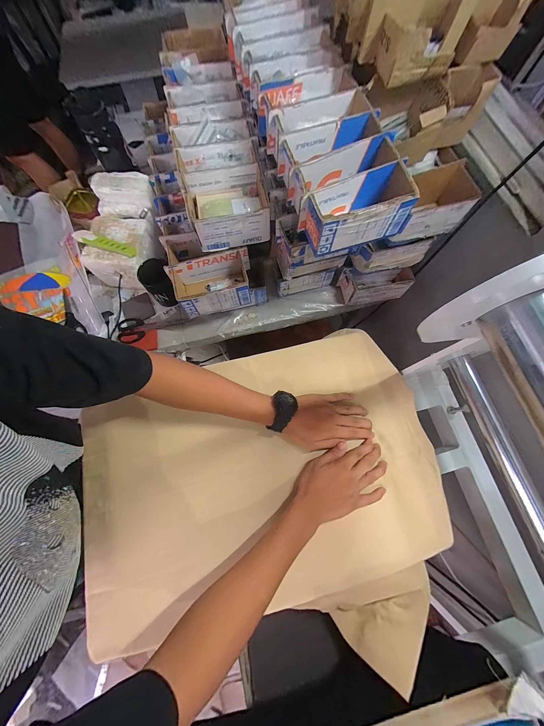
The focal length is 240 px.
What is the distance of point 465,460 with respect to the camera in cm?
53.0

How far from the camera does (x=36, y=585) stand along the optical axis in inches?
8.73

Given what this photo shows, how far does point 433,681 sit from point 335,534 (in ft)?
0.737

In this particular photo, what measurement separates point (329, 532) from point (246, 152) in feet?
2.465

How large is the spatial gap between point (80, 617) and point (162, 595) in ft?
4.148

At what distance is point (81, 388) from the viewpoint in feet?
0.839

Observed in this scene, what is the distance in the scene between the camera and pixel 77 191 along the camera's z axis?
686 millimetres

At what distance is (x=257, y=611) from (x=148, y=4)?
2163 millimetres

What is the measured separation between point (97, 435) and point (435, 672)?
654mm

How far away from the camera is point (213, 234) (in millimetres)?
481

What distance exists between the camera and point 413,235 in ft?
1.617

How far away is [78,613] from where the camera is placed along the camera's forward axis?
3.482 feet

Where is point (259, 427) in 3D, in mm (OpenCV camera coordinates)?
(-23, 118, 437)

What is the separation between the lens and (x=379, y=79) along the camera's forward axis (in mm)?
396

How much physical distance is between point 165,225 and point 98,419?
0.458 meters

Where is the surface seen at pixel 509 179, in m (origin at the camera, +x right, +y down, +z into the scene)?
(0.417, -0.321, 0.418)

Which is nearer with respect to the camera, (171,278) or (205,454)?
(205,454)

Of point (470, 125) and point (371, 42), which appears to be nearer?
point (371, 42)

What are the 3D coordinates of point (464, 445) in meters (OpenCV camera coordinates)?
(0.434, 0.187, 0.539)

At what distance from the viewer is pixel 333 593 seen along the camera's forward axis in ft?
1.255

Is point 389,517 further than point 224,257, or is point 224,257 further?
point 224,257
